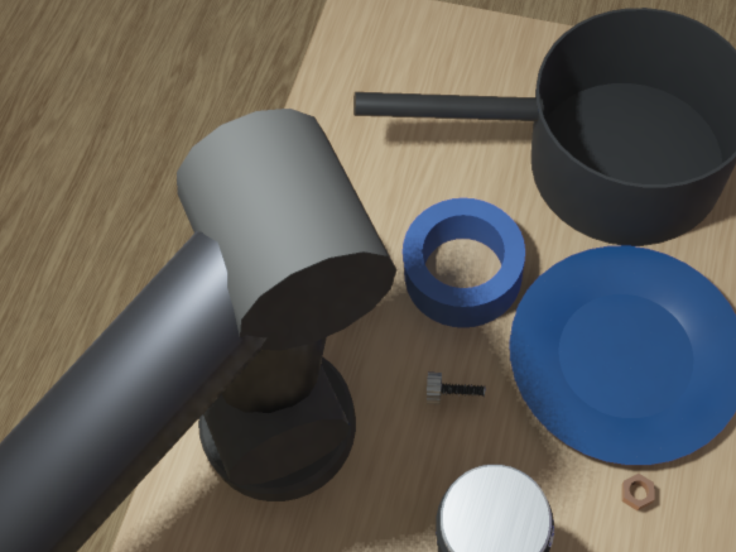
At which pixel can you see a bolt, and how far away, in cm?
[439, 389], 92.8 cm

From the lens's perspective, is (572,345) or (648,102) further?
(648,102)

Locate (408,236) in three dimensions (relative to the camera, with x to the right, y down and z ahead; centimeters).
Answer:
(3.8, -3.6, 97.4)

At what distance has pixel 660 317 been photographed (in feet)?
3.173

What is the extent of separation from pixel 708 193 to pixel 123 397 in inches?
22.71

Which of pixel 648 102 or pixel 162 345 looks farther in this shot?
pixel 648 102

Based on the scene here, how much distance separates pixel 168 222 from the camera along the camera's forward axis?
5.841ft

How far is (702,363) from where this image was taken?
37.07 inches

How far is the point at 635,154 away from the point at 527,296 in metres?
0.200

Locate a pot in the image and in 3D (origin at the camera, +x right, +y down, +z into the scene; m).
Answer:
(621, 123), at (0.260, -0.157, 1.064)

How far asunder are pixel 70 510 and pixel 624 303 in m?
0.555

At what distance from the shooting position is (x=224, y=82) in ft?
6.240

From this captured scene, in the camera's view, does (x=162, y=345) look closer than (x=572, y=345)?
Yes

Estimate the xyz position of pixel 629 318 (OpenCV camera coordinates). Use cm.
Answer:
(24.4, 4.0, 96.9)

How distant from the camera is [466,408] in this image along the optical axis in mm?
947

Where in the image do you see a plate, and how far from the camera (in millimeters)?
(629, 355), 953 millimeters

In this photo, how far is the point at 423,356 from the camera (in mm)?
972

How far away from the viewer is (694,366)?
94.3 cm

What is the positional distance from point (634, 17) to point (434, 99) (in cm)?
22.3

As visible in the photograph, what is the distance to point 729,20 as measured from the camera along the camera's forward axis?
188.4 cm
